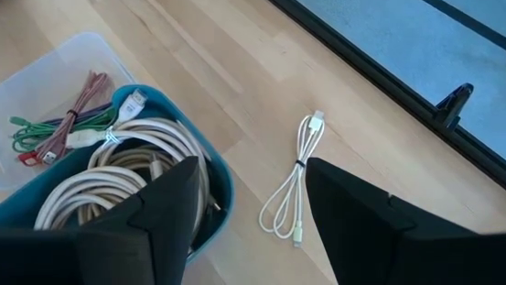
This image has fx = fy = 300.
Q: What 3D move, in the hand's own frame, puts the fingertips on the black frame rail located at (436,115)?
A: 10.5 in to the right; 3.1 in down; 10.7 in forward
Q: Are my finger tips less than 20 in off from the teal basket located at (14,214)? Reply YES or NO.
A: YES
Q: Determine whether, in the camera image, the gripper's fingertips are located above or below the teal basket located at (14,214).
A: above
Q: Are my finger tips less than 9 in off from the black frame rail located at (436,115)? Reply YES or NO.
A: NO
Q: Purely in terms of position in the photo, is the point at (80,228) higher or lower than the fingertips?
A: lower
